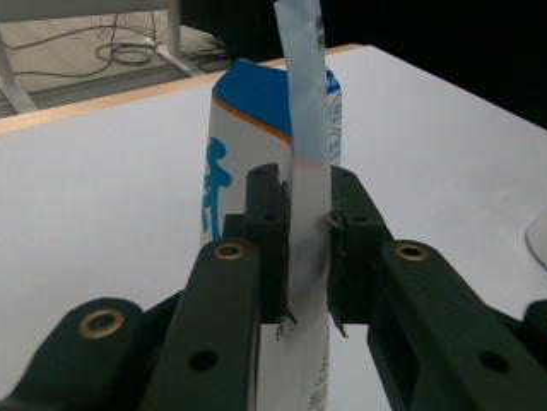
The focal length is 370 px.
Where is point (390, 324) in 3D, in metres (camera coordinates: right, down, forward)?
(0.023, 0.024, 0.074)

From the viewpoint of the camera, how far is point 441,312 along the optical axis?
0.191ft

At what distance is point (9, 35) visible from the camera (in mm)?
1811

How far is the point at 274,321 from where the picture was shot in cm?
8.1

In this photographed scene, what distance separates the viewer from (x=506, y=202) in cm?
34.6

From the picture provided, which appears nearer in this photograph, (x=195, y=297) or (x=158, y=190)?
(x=195, y=297)

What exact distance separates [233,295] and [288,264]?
0.024 meters

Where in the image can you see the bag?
(305, 120)

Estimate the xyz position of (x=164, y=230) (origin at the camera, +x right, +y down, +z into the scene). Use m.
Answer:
(-0.073, 0.017, 0.249)

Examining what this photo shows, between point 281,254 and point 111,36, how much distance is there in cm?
231.7

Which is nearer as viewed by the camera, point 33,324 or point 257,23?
point 33,324

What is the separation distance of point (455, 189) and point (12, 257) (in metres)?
0.351

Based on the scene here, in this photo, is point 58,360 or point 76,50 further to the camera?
point 76,50

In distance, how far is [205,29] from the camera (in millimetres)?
1957

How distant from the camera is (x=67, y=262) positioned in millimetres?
218

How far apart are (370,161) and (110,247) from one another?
240mm

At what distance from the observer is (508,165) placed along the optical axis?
0.399 metres

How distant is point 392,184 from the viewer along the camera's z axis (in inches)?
13.17
